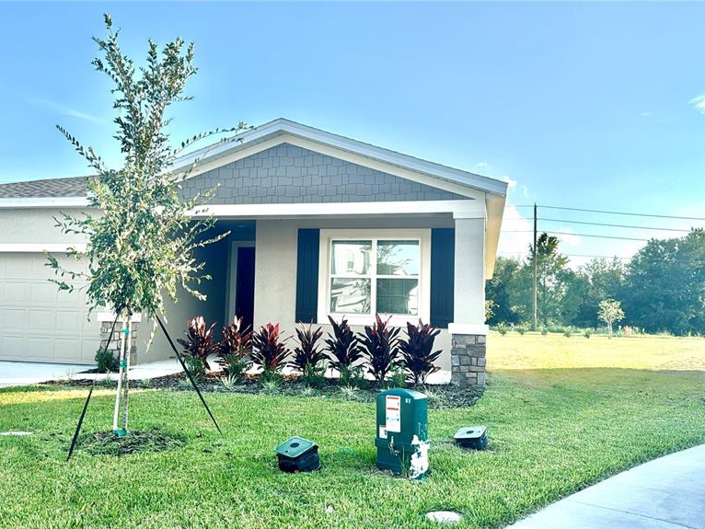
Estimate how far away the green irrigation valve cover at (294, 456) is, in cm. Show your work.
Opposite edges: (275, 454), (319, 454)
True size ≈ 34.5 cm
Size in the image = 319 - 275 = 44 px
Focal length ≈ 560 px
Distance = focal length · true size / size in the image = 560 · 34.5 / 44 = 439.1 cm
